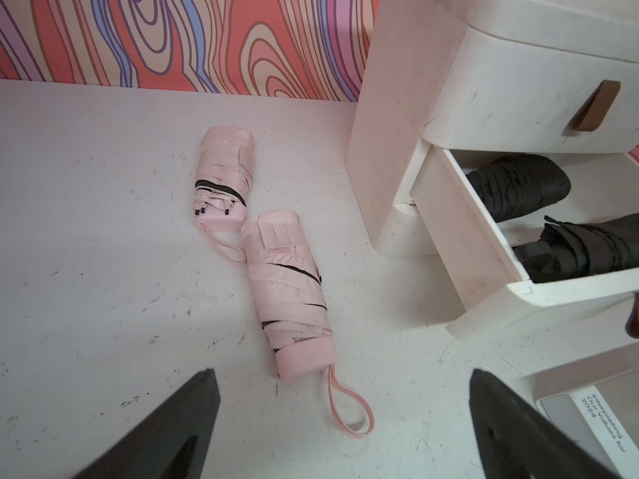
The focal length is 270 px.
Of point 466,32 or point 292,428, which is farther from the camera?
point 292,428

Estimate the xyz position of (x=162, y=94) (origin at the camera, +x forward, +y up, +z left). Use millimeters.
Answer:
(489, 238, 272)

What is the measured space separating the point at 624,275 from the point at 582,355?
181 millimetres

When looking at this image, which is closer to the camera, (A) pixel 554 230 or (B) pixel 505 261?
(B) pixel 505 261

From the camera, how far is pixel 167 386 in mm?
234

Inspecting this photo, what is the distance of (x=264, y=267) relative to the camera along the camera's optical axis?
262 millimetres

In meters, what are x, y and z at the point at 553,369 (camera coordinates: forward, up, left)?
(0.273, -0.133, -0.256)

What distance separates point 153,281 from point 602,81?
0.433 m

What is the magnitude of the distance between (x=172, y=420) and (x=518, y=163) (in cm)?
34.6

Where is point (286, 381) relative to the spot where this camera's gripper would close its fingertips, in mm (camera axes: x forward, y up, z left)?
(136, -64, 35)

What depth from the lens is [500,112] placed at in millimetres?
204

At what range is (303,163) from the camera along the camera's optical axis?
0.426m

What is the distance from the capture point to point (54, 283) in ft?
0.904

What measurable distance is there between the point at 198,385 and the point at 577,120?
12.92 inches

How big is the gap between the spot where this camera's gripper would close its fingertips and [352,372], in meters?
0.174

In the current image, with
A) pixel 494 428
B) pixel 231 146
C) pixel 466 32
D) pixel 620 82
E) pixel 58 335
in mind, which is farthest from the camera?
pixel 231 146

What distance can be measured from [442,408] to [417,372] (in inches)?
1.35

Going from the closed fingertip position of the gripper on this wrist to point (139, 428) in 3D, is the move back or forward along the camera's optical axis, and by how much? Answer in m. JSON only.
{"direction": "back", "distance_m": 0.024}

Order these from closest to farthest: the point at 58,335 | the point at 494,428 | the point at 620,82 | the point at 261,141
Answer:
the point at 494,428 → the point at 620,82 → the point at 58,335 → the point at 261,141

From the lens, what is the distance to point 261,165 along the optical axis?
16.20 inches

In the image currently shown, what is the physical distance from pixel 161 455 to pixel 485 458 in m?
0.096

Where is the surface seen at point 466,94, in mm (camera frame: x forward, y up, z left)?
(188, 101, -109)

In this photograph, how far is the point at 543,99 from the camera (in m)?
0.201

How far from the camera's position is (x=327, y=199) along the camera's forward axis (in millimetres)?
386

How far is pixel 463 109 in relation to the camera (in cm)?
19.7

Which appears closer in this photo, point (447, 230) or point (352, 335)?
point (447, 230)

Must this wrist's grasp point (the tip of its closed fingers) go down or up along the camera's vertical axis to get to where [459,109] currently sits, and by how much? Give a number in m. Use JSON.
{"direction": "up", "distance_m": 0.143}
